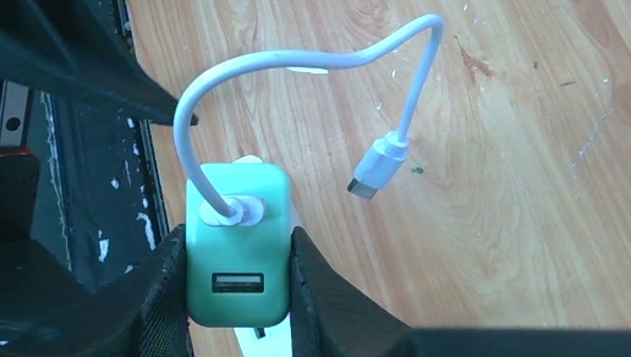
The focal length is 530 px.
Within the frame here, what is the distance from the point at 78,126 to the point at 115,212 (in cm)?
7.2

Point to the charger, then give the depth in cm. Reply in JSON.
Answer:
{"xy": [239, 246], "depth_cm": 12.5}

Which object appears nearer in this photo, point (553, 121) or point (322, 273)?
point (322, 273)

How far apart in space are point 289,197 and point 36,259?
13.4 cm

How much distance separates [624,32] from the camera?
28.4cm

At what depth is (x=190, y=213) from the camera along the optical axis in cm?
12.5

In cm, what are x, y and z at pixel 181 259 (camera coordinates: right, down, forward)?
(-3.1, 1.8, 11.8)

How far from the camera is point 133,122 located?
34.9cm

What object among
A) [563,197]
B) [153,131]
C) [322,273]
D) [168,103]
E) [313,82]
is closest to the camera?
[322,273]

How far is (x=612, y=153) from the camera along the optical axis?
273 millimetres

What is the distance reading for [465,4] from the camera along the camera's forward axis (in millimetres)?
308

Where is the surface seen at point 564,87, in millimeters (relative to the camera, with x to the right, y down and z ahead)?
(128, -47, 285)

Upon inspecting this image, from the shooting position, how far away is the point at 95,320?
79 millimetres

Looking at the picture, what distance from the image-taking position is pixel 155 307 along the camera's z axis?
8.9cm

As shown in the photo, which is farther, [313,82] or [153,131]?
[153,131]

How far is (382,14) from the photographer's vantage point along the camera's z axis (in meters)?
0.319

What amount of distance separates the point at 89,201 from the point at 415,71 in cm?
22.6

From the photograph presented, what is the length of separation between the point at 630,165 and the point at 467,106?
8.1 cm
